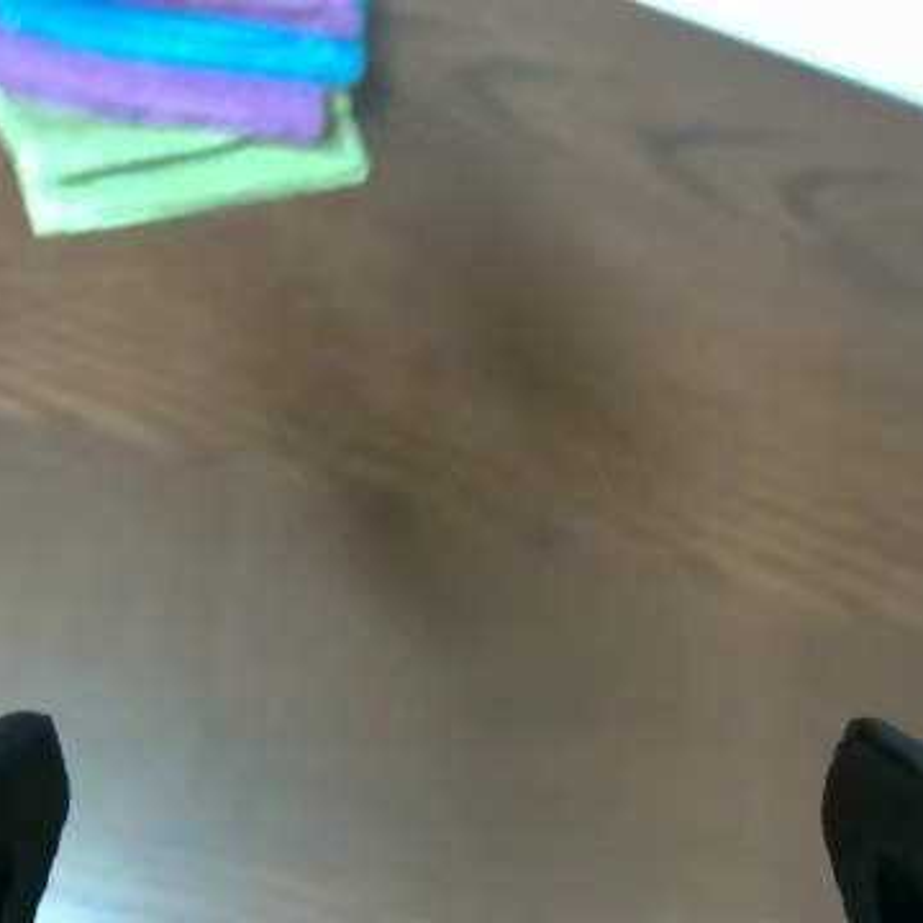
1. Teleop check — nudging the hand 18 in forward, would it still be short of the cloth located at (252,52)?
No
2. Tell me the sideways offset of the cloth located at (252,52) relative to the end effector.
Left: 2.9 in
